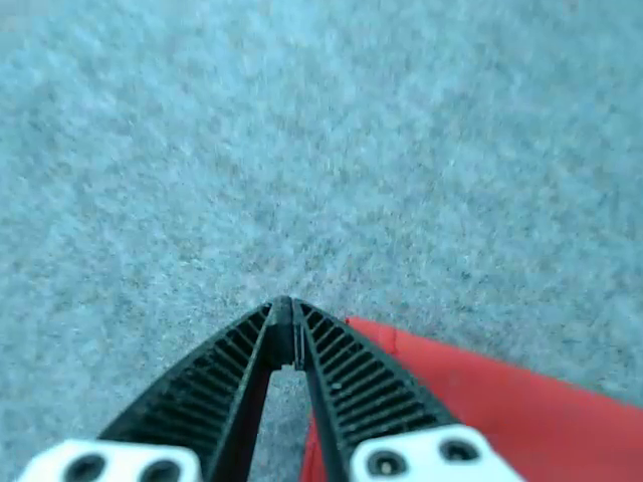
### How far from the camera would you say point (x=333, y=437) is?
Around 0.083 meters

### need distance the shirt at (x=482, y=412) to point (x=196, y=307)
Around 0.106 meters

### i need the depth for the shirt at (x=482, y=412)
Around 0.153 meters

